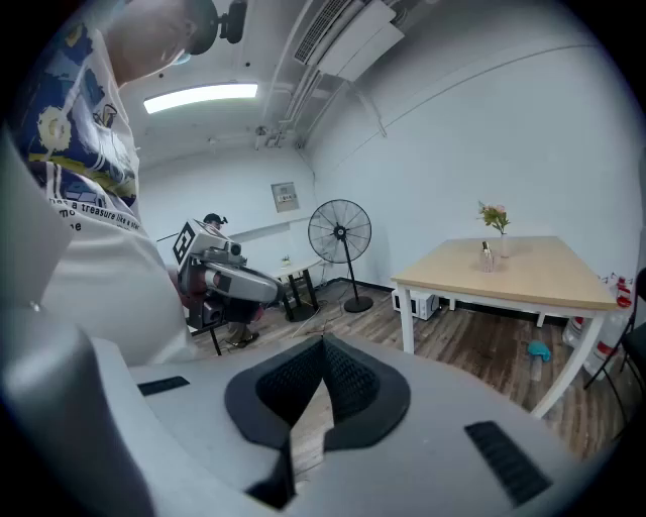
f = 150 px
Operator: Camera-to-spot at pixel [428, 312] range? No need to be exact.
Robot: Somewhere near 1.3 meters.
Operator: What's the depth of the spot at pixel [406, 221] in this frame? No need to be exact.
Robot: About 1.6 meters.
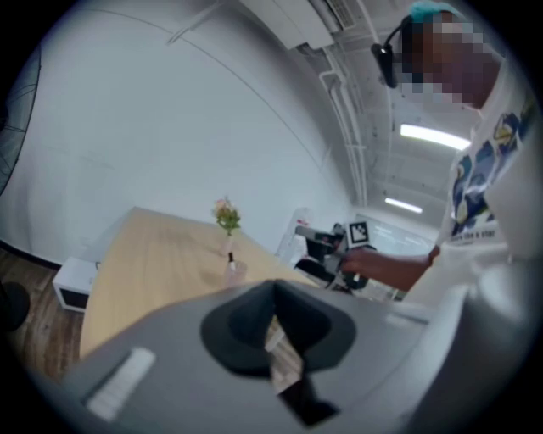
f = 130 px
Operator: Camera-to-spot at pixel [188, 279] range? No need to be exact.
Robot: Somewhere near 0.4 meters.
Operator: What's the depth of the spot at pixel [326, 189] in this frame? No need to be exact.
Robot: About 2.7 meters.
